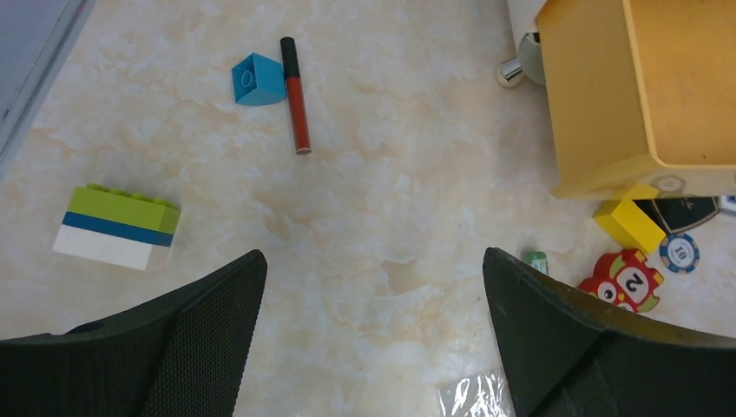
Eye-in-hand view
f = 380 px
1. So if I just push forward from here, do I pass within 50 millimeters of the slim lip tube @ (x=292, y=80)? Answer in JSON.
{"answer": false}
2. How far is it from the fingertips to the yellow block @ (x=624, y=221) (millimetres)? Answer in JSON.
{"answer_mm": 282}
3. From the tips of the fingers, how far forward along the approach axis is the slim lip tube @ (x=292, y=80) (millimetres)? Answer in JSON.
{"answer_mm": 209}
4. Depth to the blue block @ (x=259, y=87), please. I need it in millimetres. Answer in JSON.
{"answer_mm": 297}
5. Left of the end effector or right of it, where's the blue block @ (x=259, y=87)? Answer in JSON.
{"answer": "left"}
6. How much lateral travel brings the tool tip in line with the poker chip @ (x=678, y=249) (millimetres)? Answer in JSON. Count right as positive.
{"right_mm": 289}
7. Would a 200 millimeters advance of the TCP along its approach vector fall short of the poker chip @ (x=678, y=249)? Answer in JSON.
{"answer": false}
